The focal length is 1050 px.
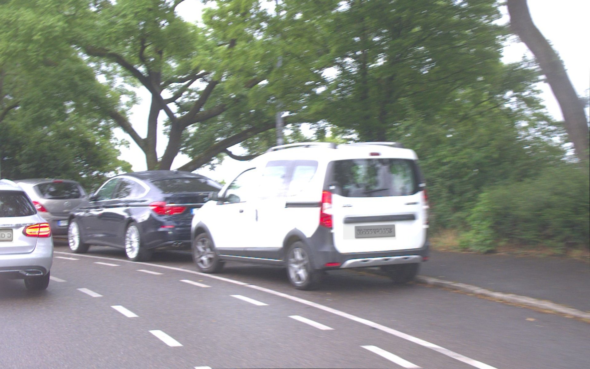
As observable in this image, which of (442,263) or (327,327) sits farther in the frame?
(442,263)

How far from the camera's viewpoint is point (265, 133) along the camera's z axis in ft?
101

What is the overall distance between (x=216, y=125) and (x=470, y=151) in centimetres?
1517

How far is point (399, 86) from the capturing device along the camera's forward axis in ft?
67.7

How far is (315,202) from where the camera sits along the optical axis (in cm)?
1294

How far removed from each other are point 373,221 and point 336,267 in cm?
75

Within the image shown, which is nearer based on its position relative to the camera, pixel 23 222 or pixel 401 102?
pixel 23 222

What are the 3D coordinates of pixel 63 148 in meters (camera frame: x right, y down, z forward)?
(-7.25, -1.01, 33.16)

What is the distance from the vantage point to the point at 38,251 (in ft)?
40.7

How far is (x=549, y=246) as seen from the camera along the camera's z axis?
14.9m

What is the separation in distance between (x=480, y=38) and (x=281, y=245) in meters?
10.9

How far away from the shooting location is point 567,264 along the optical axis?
45.8ft

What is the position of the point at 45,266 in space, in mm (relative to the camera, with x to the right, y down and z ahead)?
(-2902, 998, 12355)

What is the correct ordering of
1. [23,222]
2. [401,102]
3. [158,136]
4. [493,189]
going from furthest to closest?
[158,136], [401,102], [493,189], [23,222]

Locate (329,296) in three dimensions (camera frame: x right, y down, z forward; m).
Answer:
(0.44, 1.39, 12.76)

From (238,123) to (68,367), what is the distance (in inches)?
896

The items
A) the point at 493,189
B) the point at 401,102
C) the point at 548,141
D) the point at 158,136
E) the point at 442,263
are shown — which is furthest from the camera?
the point at 158,136

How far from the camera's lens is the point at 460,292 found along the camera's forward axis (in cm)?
1287

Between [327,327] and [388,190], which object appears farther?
[388,190]

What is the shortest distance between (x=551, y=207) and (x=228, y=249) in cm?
454

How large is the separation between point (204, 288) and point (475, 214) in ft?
19.0

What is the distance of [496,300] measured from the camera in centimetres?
1194

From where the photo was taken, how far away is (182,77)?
106 ft
